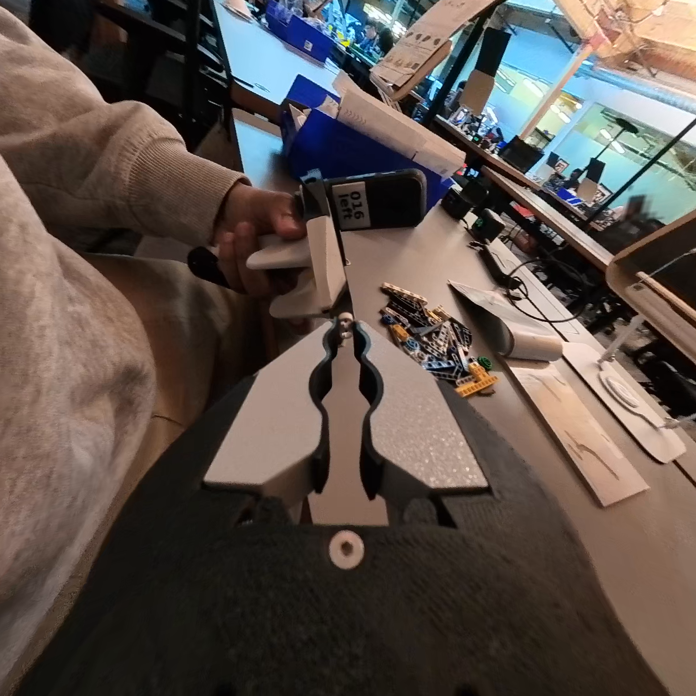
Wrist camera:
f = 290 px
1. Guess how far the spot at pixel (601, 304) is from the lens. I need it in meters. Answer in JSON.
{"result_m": 1.826}
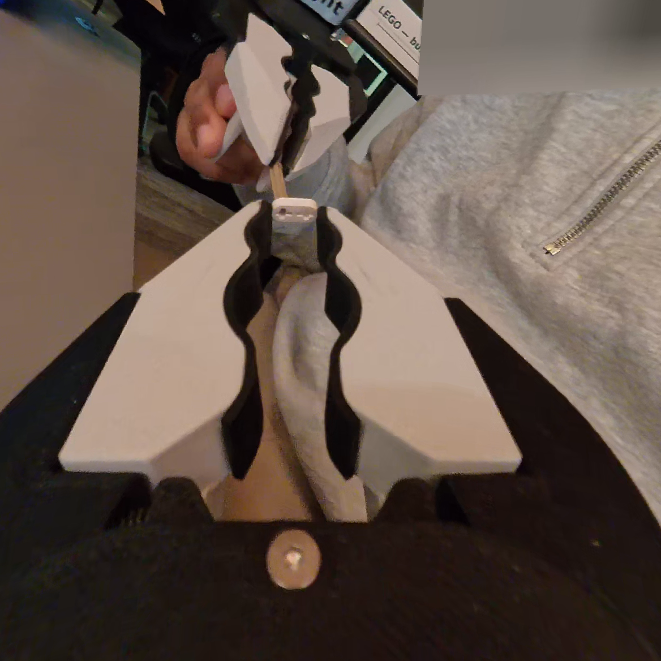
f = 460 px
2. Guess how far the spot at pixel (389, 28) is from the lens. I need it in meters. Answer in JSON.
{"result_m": 0.661}
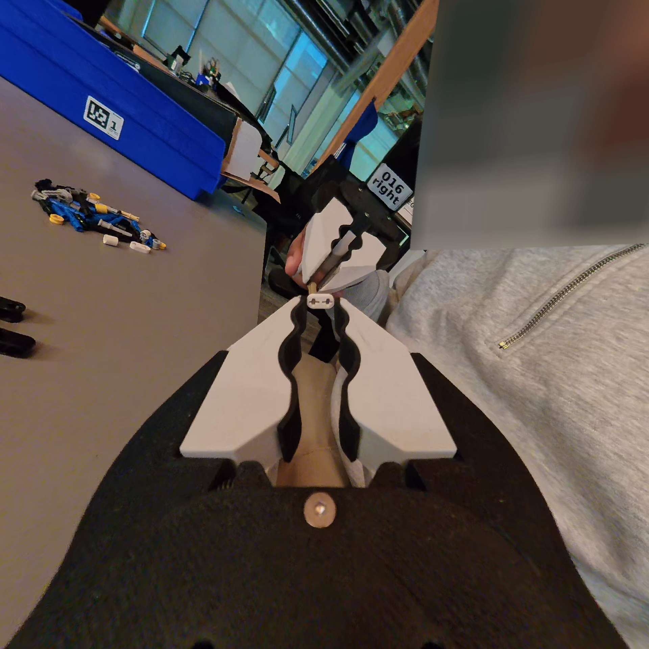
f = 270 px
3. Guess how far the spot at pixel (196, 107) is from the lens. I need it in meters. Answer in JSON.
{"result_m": 0.405}
